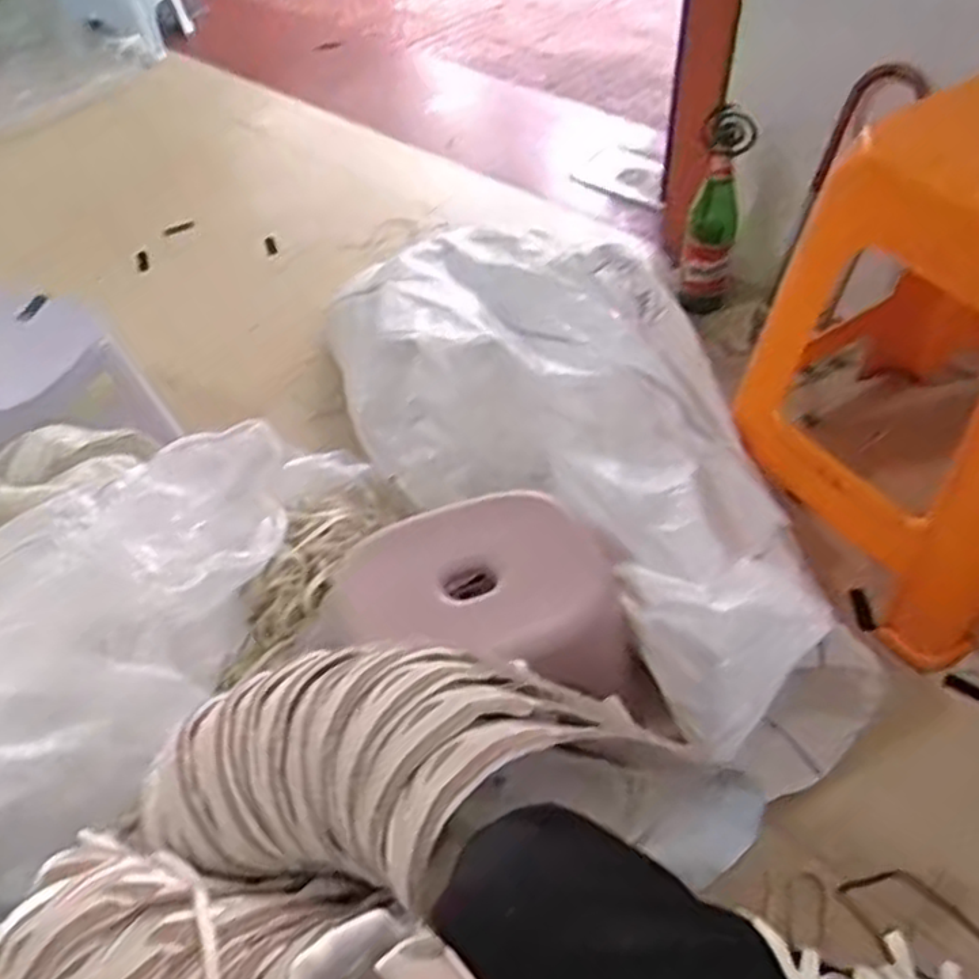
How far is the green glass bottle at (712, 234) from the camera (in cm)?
129.4
